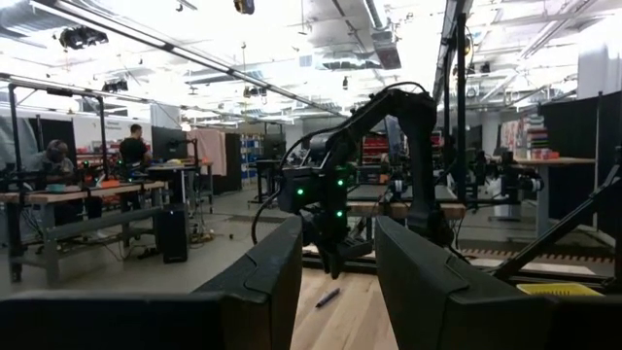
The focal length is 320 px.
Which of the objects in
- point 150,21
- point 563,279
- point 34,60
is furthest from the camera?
point 34,60

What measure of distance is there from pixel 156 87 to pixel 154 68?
33.9 cm

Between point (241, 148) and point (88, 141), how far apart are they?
99.99 inches

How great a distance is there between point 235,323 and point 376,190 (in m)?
2.39

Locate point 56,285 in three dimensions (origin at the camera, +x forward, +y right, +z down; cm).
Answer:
(290.1, -238.5, 100.2)

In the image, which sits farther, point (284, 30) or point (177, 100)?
point (177, 100)

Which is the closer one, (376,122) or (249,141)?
(376,122)

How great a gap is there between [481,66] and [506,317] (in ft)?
19.77

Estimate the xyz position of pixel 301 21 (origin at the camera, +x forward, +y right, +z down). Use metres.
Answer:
(4.336, -0.155, -2.154)

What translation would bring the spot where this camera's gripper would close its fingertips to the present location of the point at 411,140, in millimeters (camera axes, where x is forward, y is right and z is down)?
(594, 210, -102)

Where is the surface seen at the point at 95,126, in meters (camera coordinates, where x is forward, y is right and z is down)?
(4.113, -2.864, -0.670)

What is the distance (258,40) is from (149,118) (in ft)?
7.66

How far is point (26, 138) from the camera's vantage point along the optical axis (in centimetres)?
332.2

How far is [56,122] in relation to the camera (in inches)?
140.84

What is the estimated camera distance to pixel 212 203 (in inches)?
237.33

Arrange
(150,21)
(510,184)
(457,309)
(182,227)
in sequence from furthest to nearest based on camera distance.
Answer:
(150,21)
(182,227)
(510,184)
(457,309)

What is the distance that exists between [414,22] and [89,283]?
483.0 centimetres

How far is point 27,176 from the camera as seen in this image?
3.00 metres

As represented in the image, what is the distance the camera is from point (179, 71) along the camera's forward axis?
5512mm

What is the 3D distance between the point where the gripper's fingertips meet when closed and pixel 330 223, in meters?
0.47

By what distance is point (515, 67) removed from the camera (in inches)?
196.94

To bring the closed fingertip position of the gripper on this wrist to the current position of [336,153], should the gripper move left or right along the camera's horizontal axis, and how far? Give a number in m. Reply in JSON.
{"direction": "right", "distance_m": 0.032}

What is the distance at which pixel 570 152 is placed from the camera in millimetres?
3505

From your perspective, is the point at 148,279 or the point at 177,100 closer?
the point at 148,279

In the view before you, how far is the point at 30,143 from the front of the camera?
336.9 cm

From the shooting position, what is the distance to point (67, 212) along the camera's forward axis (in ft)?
9.97

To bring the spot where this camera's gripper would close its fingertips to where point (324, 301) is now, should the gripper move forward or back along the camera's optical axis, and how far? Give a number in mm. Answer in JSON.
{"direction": "forward", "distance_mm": 534}
